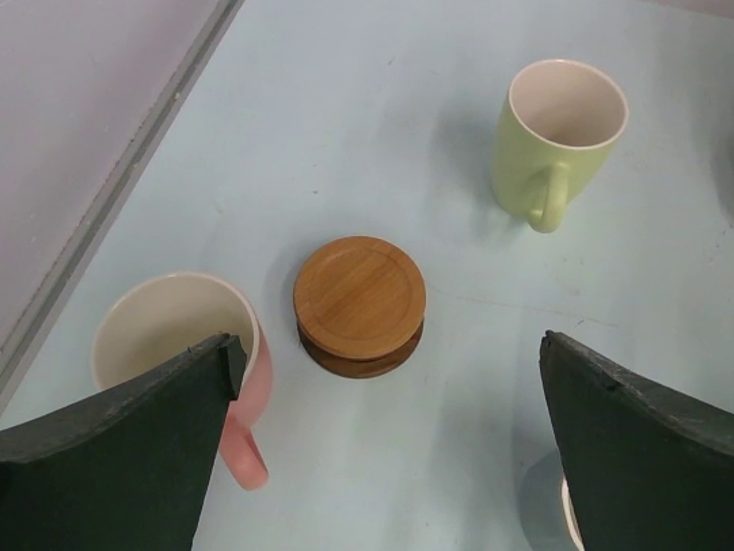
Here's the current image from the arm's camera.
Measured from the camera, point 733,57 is 51.5 cm away.
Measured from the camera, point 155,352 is 31.4 cm away.
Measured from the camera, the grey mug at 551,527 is 25.1 cm away.
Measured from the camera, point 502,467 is 33.6 cm away.
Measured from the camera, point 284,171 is 44.5 cm away.
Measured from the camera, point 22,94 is 38.3 cm away.
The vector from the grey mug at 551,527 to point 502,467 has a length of 8.5 cm.
